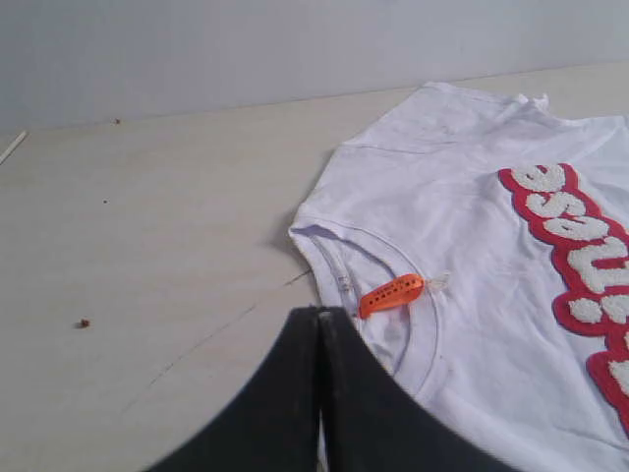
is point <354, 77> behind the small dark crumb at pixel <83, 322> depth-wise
yes
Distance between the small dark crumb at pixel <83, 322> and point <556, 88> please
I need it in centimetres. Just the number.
60.4
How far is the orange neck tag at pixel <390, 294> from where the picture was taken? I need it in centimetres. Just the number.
34.2
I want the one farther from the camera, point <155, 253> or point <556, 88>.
point <556, 88>
